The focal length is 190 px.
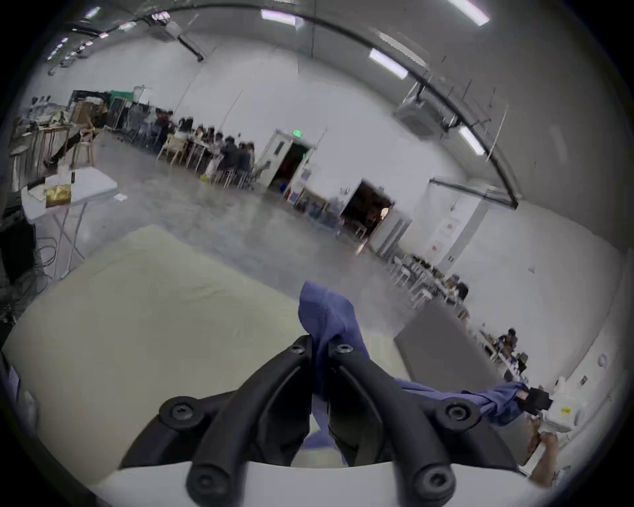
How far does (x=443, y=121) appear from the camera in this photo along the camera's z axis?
2377 mm

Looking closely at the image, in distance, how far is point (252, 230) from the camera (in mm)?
2926

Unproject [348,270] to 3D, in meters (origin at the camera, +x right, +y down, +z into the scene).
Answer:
(0.630, 0.322, 3.745)

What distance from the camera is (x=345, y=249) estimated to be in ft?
16.48

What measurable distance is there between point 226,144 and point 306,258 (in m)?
3.21

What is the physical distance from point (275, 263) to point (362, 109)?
6.20 meters

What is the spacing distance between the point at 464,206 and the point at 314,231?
635.9 centimetres

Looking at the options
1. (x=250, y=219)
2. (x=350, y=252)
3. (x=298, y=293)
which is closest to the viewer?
(x=298, y=293)

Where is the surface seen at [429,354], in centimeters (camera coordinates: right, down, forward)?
(72.0, 64.8, 96.0)

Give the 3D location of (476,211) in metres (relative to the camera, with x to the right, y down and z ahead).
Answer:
(6.166, -1.662, 5.462)

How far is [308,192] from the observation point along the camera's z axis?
5970mm

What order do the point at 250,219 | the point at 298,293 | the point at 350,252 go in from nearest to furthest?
the point at 298,293 → the point at 250,219 → the point at 350,252

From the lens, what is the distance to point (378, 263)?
5747 mm

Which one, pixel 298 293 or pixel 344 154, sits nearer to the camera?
pixel 298 293

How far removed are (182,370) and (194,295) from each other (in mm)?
383

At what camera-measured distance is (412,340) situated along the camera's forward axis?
115.1cm

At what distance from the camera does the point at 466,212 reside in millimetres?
5846

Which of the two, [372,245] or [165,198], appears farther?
[372,245]

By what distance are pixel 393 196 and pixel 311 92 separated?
188.78 inches

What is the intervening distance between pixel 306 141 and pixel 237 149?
279.1 cm

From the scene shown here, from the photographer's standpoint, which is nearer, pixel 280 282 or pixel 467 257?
pixel 280 282

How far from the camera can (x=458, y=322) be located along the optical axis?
898mm

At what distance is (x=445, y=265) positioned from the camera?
6314mm
